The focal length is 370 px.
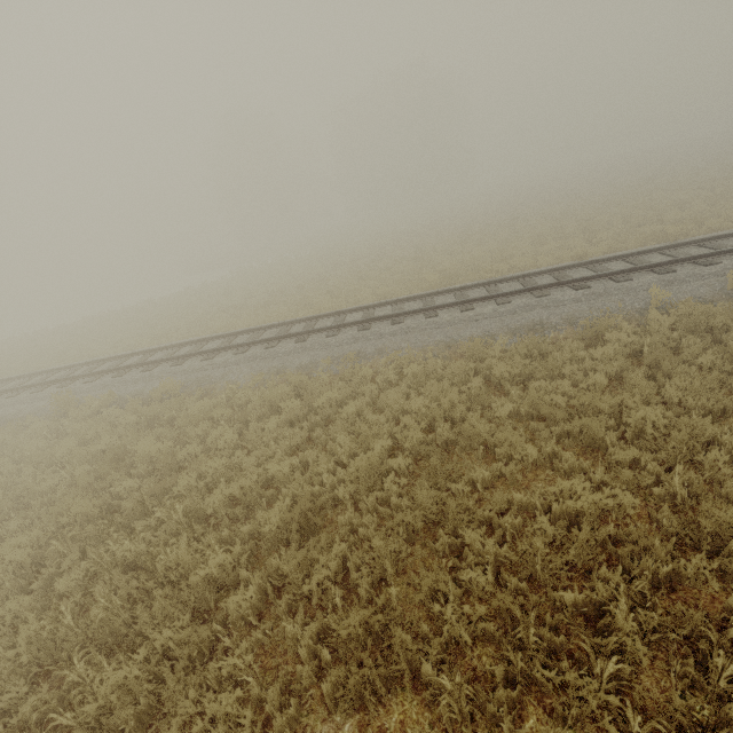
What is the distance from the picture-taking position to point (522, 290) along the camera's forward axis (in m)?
11.1

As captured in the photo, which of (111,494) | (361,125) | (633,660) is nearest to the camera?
(633,660)

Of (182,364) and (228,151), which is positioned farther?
(228,151)

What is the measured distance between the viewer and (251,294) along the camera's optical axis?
23.7 m

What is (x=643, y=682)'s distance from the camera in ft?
11.1

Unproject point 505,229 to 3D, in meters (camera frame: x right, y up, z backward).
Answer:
(8.83, 8.68, -23.25)

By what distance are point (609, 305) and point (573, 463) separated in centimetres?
594

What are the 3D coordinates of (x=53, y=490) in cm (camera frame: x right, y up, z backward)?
(-714, -283, -836)

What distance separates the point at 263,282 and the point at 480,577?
25.7 m

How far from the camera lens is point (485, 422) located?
6.71m

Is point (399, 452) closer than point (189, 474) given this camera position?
Yes

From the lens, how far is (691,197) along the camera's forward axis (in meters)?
18.0

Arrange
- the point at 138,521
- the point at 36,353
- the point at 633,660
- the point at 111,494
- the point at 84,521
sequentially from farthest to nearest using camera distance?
1. the point at 36,353
2. the point at 111,494
3. the point at 84,521
4. the point at 138,521
5. the point at 633,660

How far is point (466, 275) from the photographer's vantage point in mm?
16188

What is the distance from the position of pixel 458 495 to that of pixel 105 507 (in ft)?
22.9

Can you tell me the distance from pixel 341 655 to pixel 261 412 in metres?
6.04

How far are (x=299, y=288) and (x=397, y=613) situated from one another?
755 inches

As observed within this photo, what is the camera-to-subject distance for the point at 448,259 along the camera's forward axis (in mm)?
19984

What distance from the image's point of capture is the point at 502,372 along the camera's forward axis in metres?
8.29

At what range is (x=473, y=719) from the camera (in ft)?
11.3

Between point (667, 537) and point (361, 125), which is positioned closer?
point (667, 537)
